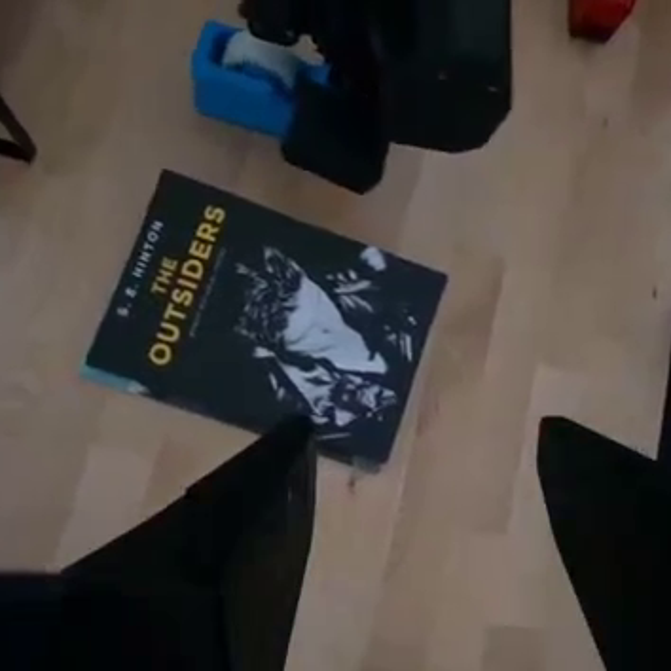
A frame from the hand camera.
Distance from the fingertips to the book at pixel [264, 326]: 32.1 cm.
